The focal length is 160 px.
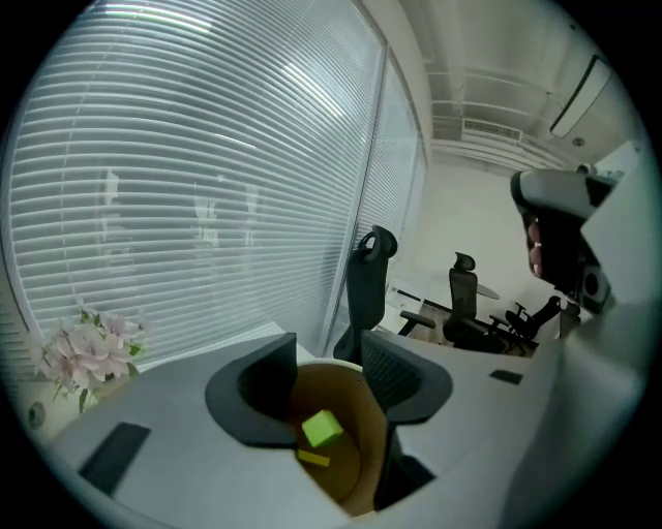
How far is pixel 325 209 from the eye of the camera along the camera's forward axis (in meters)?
0.575

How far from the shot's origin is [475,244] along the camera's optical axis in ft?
7.186

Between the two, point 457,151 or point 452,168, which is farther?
point 452,168

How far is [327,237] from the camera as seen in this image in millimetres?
645

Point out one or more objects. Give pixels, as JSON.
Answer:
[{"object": "yellow block", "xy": [312, 458]}, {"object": "bowl", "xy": [352, 471]}, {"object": "lime-green block", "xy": [322, 429]}]

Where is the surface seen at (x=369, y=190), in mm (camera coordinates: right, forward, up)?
(210, 782, 384)

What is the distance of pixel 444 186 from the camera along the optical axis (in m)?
2.313

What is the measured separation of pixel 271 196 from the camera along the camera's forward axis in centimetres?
38.7

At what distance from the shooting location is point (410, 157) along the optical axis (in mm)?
1246

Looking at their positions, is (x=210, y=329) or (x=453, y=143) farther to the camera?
(x=453, y=143)

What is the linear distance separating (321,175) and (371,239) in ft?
1.639

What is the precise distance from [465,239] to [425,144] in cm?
176.5

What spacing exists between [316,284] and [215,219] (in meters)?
0.477

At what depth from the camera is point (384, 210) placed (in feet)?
3.371

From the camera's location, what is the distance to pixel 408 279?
1.469 meters

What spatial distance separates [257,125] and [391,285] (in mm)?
1643

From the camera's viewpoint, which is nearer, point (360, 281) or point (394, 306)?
point (360, 281)

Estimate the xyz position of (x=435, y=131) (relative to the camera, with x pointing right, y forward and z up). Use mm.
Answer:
(1901, 1995, 2358)
